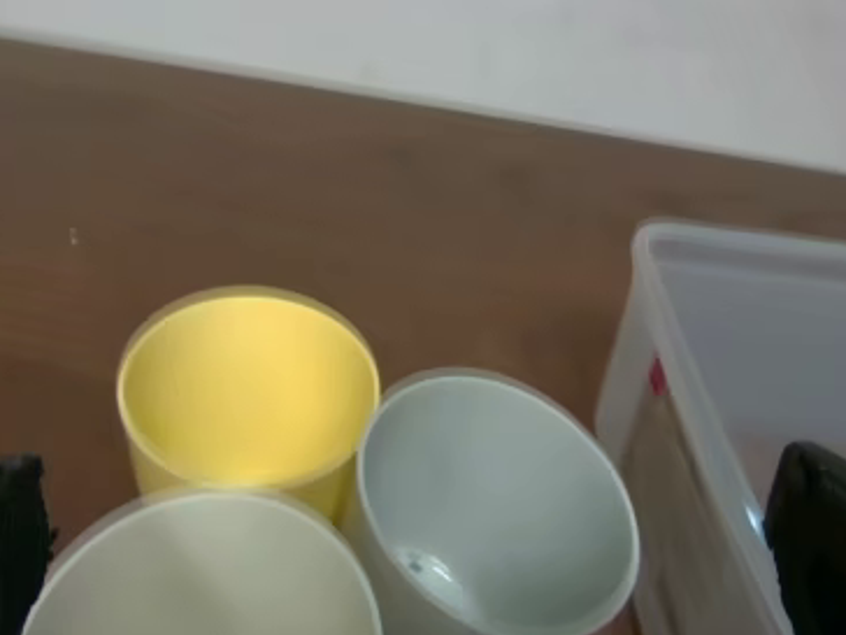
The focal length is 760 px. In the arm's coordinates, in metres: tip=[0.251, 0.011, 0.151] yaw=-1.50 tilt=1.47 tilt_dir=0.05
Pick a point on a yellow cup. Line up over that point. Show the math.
Yellow cup: at (245, 384)
Where the gripper would land: below the image
Error right in the image ≈ -0.032 m
Error up in the image ≈ 0.129 m
Image right, in the arm's axes = (cos(yaw), sin(yaw)) = (cos(-1.50), sin(-1.50)) = (0.071, -0.997)
Image up, in the arm's axes = (-sin(yaw), cos(yaw)) = (0.997, 0.071)
Move = error right × image right + error up × image up = -0.032 × (0.071, -0.997) + 0.129 × (0.997, 0.071) = (0.126, 0.041) m
New position = tip + move = (0.251, 0.011) + (0.126, 0.041) = (0.377, 0.052) m
Distance to move = √(0.126² + 0.041²) = 0.133 m
Lined up before moving (within 0.02 m)? 0.133 ≥ 0.02, so no
